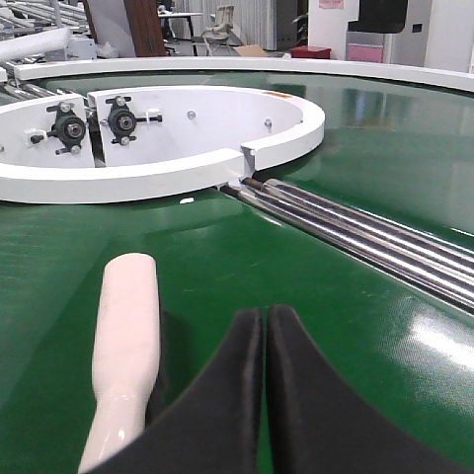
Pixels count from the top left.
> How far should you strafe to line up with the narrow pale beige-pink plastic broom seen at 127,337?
77 mm left
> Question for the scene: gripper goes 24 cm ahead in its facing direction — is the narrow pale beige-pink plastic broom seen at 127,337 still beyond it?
Nope
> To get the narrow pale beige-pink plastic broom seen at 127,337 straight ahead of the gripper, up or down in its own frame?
Down
